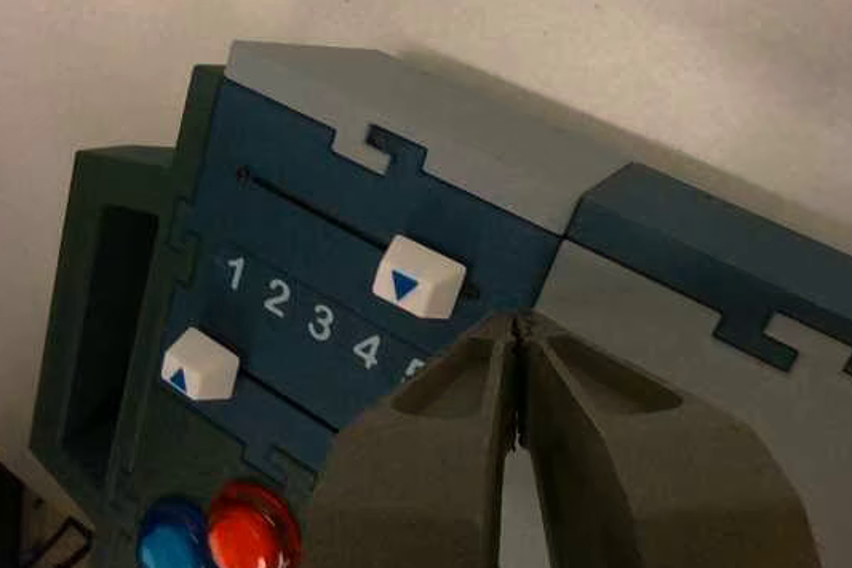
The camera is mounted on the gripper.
Would a 3.8cm slot accommodate the top slider widthwise? Yes or no?
yes
Please tell me the depth of the top slider as seen from the camera. (Unit: centimeters)
15.1cm
